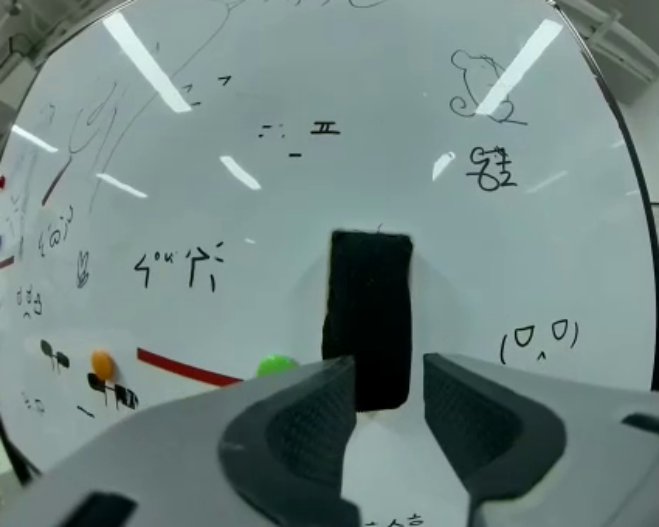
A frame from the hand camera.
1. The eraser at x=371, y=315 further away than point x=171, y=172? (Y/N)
N
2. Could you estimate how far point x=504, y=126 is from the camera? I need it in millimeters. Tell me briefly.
About 161 mm from the camera.
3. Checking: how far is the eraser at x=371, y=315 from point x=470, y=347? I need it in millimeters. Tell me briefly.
Approximately 93 mm.
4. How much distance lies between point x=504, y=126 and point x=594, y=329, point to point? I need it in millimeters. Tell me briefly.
Around 230 mm, point to point.
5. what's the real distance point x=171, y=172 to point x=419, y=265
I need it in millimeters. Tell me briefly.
Straight line: 226 mm.
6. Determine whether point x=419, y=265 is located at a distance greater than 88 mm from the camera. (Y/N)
Y
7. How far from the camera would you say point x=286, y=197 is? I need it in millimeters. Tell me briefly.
177 mm or so.
